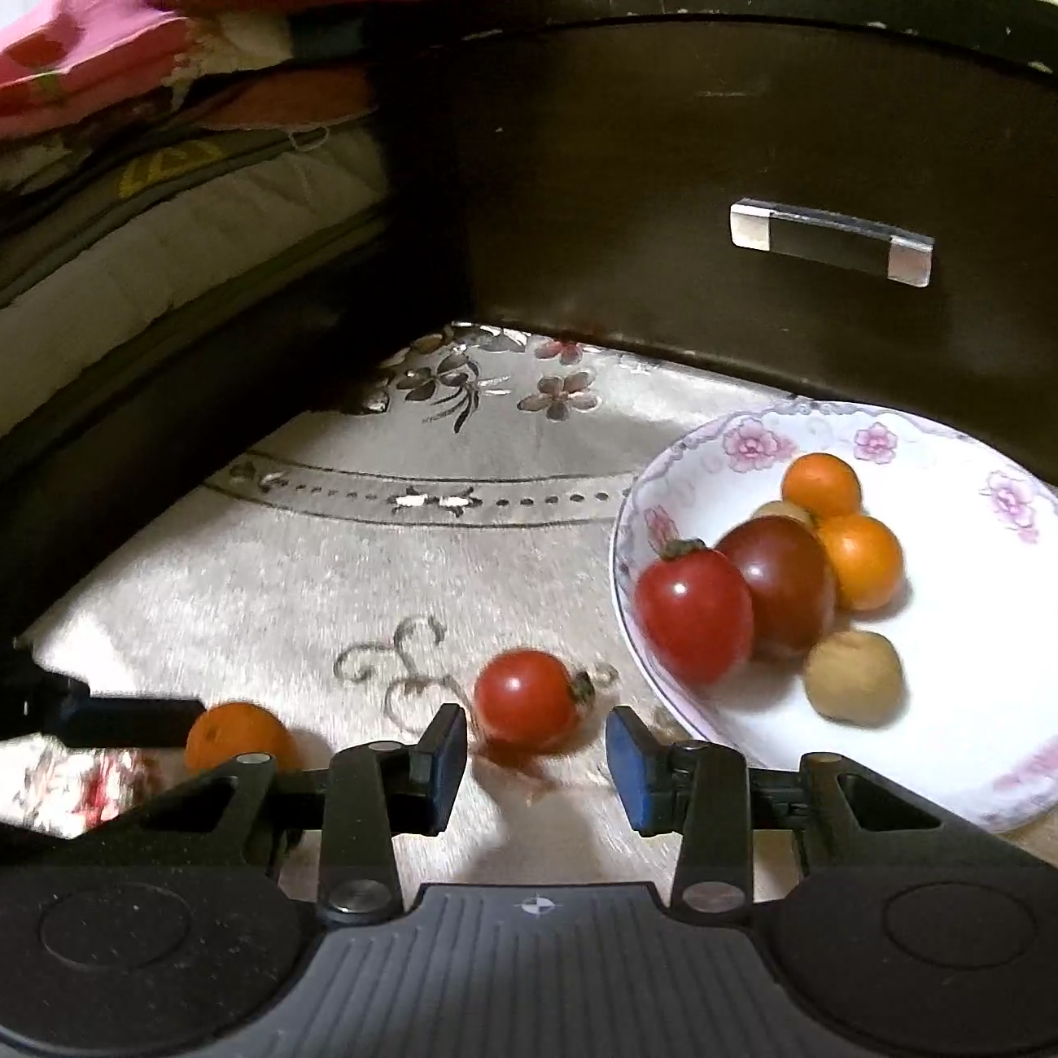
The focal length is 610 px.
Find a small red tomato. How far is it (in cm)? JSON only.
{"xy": [527, 698], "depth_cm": 16.0}
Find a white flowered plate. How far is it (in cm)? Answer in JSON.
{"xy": [1010, 652], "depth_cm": 15.5}
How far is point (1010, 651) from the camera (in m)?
0.155
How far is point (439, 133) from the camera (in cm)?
27.9
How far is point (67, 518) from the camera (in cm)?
23.3
